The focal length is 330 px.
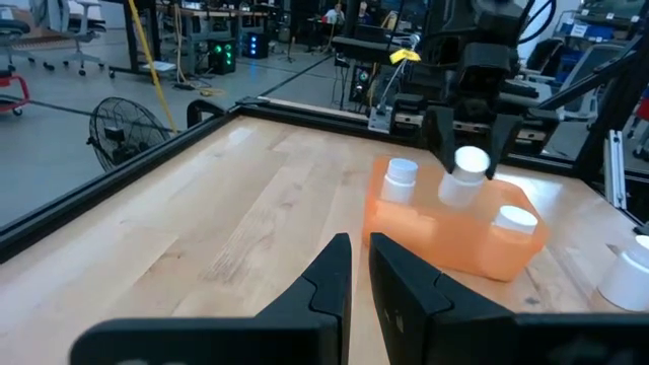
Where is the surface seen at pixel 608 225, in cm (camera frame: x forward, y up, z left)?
(49.1, -6.0, -42.5)

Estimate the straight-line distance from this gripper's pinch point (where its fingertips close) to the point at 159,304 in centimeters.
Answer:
22.5

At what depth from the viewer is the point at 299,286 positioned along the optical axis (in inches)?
2.74

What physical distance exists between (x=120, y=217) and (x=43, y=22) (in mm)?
4421

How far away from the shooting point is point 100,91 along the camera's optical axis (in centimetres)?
327.0

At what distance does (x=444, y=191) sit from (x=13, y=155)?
106.12 inches

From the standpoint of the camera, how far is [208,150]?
53.3 centimetres

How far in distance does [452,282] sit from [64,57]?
16.090 ft

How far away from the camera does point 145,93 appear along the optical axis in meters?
3.387

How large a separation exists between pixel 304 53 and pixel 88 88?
291.5 centimetres

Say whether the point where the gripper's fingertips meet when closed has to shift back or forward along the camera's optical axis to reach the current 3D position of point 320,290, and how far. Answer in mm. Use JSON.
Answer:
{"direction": "back", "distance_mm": 42}

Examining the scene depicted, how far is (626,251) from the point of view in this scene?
0.332 metres

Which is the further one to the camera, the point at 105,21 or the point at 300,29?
the point at 300,29

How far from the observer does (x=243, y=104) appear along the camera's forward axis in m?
0.720

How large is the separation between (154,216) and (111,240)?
5.2 centimetres

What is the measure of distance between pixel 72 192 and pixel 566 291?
0.543m

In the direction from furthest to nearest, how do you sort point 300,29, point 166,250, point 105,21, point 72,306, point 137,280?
1. point 300,29
2. point 105,21
3. point 166,250
4. point 137,280
5. point 72,306

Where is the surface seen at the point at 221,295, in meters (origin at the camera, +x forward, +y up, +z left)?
(0.280, -0.094, 0.090)

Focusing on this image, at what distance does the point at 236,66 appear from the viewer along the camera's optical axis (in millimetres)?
4577

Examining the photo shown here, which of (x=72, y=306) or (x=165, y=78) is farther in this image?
(x=165, y=78)

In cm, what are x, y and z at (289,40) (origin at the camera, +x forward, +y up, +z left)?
(484.1, 215.5, 55.9)

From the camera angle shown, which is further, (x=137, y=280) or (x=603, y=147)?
(x=603, y=147)

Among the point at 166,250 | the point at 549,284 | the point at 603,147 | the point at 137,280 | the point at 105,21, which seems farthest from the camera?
the point at 105,21

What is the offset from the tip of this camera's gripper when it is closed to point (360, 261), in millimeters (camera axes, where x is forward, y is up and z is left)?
(236, -60, -25)

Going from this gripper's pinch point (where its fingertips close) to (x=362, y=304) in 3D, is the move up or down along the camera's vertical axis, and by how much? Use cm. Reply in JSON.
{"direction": "down", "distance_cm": 8.7}

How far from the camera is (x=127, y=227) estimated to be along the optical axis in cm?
34.1

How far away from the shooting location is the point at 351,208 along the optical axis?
1.431ft
